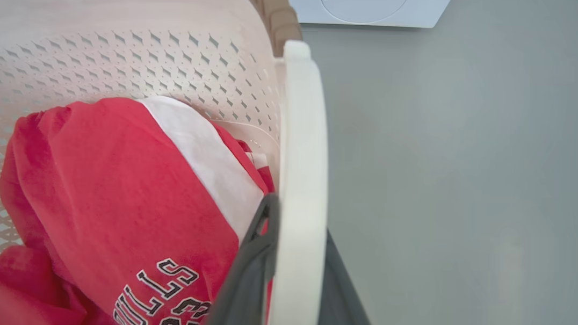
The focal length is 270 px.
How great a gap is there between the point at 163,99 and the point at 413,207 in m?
0.21

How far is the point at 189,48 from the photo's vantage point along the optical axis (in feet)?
0.49

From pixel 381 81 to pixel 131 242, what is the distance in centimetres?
22.4

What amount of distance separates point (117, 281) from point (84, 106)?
12.5cm

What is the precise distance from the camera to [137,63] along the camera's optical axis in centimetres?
16.2

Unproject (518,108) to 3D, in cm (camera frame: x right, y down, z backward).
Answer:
(19.2, -4.5, -21.7)

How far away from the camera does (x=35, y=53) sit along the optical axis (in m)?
0.15

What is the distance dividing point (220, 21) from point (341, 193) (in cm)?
15.7

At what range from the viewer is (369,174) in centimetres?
22.4

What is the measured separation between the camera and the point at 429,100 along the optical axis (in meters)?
0.23

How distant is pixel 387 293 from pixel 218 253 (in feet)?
0.46

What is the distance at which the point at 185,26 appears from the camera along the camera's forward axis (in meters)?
0.14

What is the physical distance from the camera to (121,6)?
0.13m

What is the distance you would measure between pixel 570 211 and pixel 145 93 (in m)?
0.34

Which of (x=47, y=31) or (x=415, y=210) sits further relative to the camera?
(x=415, y=210)

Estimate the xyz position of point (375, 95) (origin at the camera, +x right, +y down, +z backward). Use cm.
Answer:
(7.6, -5.9, -23.2)

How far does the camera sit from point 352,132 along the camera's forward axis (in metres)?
0.23

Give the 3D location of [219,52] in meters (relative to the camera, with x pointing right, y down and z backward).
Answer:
(-0.040, -0.063, -0.149)

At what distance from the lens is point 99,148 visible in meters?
0.17
